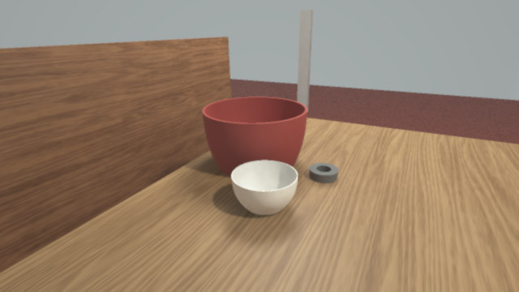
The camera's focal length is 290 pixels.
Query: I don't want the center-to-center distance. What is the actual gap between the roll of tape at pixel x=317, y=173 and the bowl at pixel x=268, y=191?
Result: ~8.2 cm
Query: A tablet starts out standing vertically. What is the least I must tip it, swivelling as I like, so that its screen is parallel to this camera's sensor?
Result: ~22 deg
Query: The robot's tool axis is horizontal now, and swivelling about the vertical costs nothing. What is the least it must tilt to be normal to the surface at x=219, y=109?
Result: ~2 deg
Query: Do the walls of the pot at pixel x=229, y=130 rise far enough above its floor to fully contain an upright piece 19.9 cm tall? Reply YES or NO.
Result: NO
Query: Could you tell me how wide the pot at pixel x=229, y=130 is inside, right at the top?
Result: ~22.9 cm
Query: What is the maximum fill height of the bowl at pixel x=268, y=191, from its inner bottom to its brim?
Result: ~5.9 cm
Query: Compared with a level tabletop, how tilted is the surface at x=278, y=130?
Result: ~88 deg
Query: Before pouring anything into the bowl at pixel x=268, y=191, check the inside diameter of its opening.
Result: ~11.5 cm
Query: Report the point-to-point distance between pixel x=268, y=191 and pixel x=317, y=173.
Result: ~18.4 cm
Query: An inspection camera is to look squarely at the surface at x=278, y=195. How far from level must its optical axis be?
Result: ~5 deg
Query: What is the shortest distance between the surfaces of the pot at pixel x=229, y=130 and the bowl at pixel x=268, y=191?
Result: ~2.0 cm
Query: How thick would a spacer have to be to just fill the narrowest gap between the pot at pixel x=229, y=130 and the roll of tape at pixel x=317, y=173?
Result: ~3.7 cm
